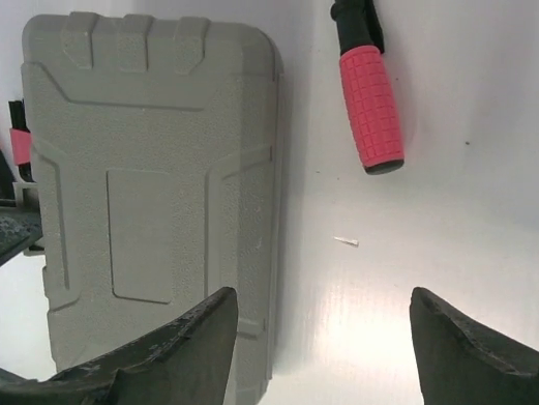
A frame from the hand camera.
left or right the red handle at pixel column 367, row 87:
right
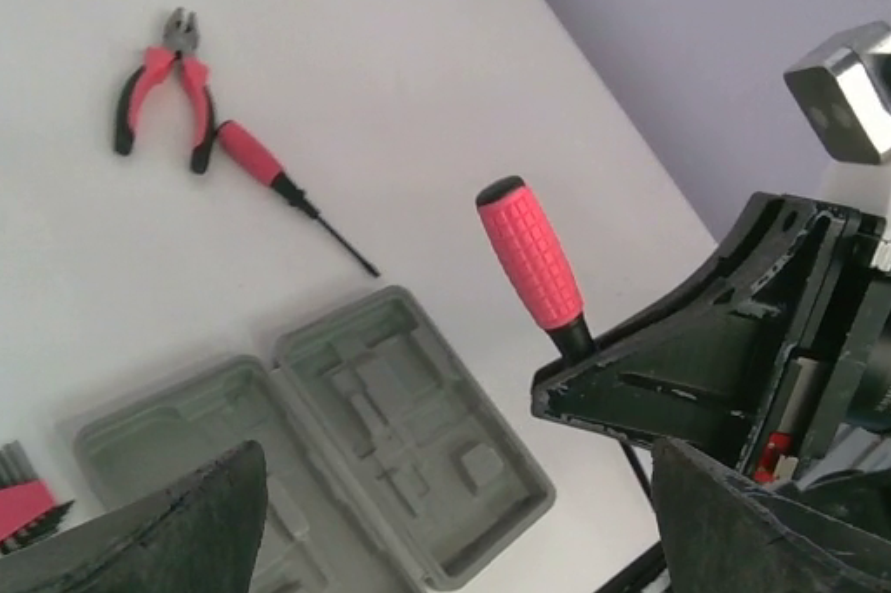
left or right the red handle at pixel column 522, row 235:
right
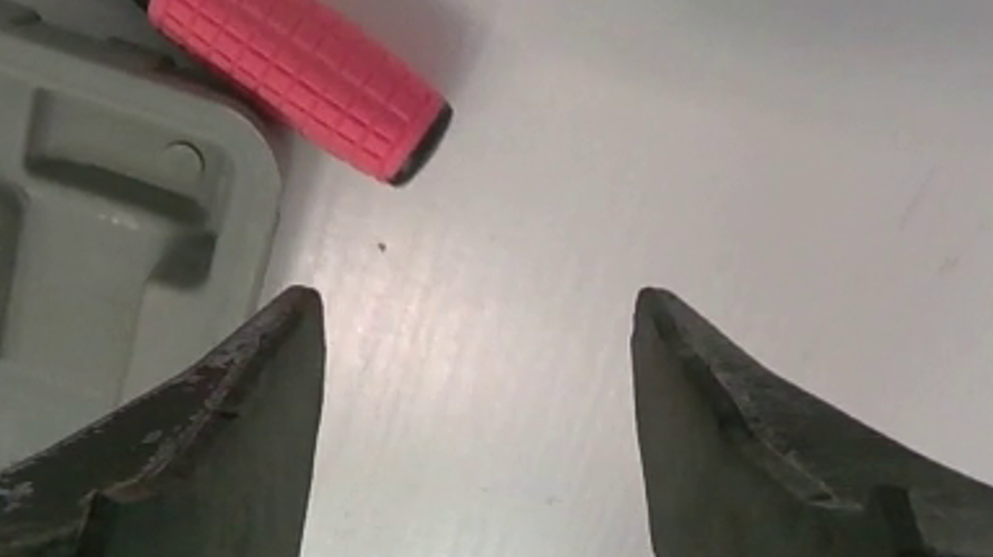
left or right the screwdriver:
left
